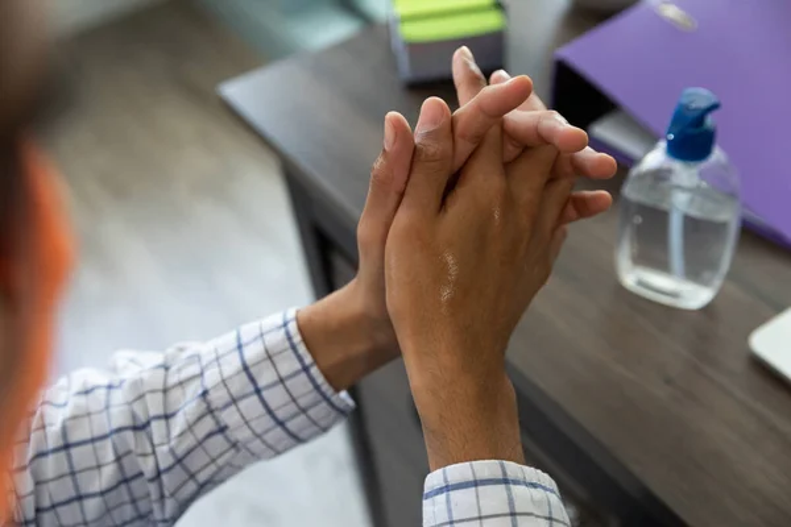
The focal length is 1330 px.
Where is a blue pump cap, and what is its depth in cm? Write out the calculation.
Pixel: (692, 125)
Opposite edges: (684, 160), (702, 88)
Size in the image = sqrt((702 - 684)**2 + (160 - 88)**2) = 74 px
Real size ~ 4.4 cm
Distance = focal length * real size / size in the image = 1330 * 4.4 / 74 = 79.1 cm
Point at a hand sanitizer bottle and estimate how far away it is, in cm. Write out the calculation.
Pixel: (679, 212)
Opposite edges: (669, 305), (698, 88)
Size in the image = sqrt((698 - 669)**2 + (305 - 88)**2) = 219 px
Real size ~ 14.3 cm
Distance = focal length * real size / size in the image = 1330 * 14.3 / 219 = 86.8 cm
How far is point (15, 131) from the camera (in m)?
0.464
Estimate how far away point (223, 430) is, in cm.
90.0
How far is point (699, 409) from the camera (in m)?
0.794
